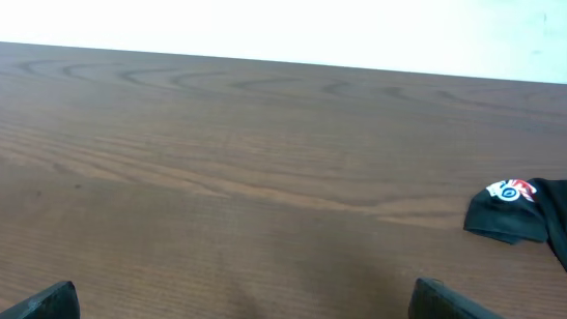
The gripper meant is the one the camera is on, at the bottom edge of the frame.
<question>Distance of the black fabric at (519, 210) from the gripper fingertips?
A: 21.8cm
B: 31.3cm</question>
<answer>B</answer>
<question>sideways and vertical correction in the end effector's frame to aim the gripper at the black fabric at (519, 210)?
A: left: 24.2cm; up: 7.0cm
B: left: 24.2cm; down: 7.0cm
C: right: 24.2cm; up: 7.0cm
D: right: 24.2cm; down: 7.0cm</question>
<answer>D</answer>
